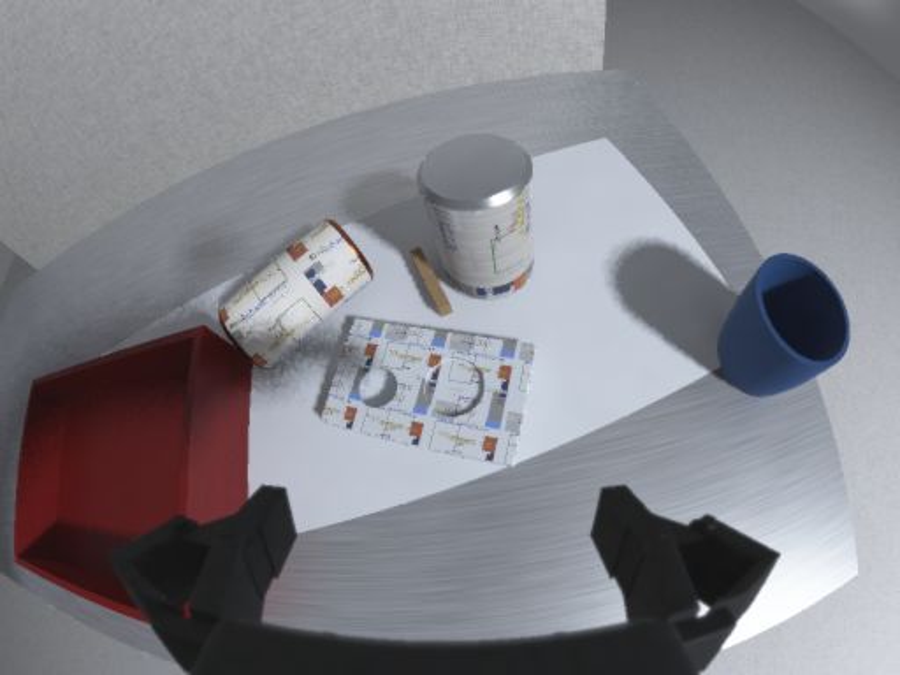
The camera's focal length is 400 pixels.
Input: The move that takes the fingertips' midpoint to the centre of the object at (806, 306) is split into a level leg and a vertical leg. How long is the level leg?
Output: 9 inches
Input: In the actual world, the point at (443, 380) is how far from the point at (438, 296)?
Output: 3 inches
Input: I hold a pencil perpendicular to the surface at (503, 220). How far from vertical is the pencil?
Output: 90 degrees
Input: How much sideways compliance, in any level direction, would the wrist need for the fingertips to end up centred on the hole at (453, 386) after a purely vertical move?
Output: 4 inches
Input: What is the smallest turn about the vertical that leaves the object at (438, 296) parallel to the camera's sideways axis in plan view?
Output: 66 degrees
